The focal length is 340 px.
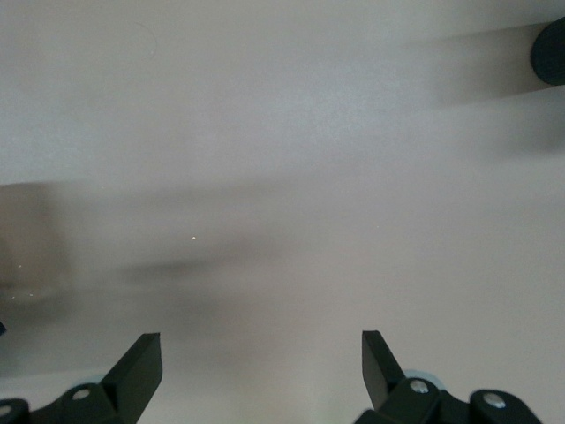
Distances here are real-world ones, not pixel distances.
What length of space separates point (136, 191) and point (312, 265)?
0.322 meters

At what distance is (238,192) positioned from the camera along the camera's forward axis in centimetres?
56.8

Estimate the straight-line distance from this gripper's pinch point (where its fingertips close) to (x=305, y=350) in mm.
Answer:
502

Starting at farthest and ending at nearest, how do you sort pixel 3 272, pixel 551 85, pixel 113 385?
pixel 3 272, pixel 551 85, pixel 113 385

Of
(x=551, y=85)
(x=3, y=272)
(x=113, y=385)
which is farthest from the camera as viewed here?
(x=3, y=272)

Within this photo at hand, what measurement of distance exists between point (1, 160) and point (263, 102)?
44.2 cm

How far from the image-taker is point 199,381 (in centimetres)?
64.0

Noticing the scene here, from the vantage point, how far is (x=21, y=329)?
61.9cm

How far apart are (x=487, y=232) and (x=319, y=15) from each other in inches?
17.65

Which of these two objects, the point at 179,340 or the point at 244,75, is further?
the point at 179,340

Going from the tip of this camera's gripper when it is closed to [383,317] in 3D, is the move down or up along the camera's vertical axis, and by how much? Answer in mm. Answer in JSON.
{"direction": "down", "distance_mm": 127}

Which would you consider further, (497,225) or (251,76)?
(497,225)

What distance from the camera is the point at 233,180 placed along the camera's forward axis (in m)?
0.564

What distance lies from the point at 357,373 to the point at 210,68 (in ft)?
1.939

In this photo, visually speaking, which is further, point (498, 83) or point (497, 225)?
point (497, 225)

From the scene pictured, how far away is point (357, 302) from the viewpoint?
23.85 inches

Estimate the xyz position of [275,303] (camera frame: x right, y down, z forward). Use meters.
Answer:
(-0.016, 0.160, 0.607)

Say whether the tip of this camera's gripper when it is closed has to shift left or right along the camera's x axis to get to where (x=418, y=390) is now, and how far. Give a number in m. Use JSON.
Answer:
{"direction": "right", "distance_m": 0.053}

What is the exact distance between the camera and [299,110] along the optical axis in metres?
0.541

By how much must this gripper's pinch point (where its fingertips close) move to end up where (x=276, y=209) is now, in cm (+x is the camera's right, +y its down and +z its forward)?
(-0.3, -6.6, 41.0)

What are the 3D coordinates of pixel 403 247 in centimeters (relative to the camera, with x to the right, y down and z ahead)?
(20.3, 5.9, 58.5)

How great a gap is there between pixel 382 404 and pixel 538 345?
0.712 m

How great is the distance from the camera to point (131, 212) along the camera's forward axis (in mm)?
576

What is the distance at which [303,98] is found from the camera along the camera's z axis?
1.762 ft

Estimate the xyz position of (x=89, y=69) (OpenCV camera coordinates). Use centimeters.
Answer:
(-30.6, -22.6, 53.0)

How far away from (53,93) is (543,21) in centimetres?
76.4

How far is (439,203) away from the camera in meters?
0.569
